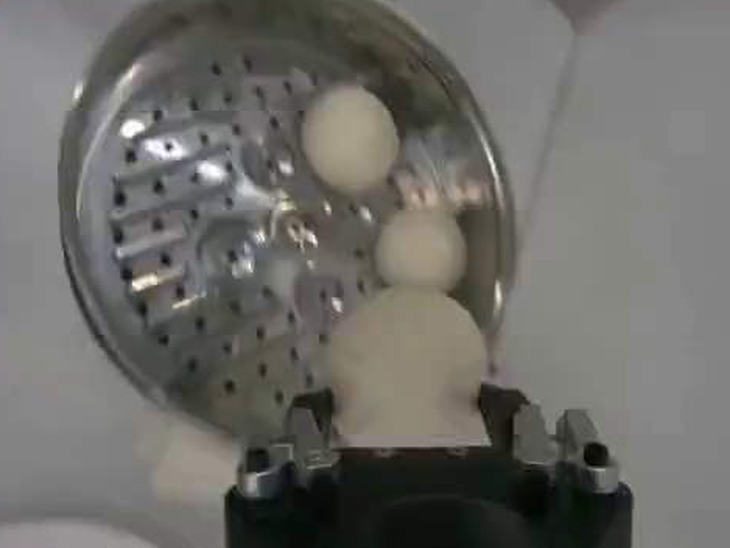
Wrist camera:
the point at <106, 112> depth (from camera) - 0.32 metres
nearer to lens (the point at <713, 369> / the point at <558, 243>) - the point at <713, 369>
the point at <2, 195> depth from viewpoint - 0.42 metres
